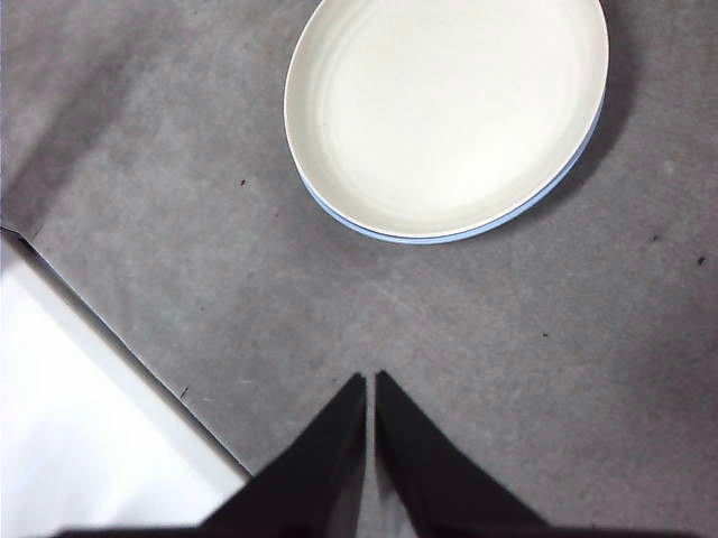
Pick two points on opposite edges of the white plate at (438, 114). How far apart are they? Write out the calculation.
True size ≈ 19.9 cm
Edge pixels: (285, 121), (595, 121)
Size in pixels = 595 − 285 = 310 px
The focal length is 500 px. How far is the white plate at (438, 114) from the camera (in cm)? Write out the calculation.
Depth = focal length × true size / size in pixels = 500 × 19.9 / 310 = 32.1 cm
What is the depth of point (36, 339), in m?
0.416
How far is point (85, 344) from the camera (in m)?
0.397
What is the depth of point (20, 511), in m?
0.379
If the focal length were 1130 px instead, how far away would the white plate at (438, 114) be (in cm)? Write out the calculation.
Depth = focal length × true size / size in pixels = 1130 × 19.9 / 310 = 72.5 cm
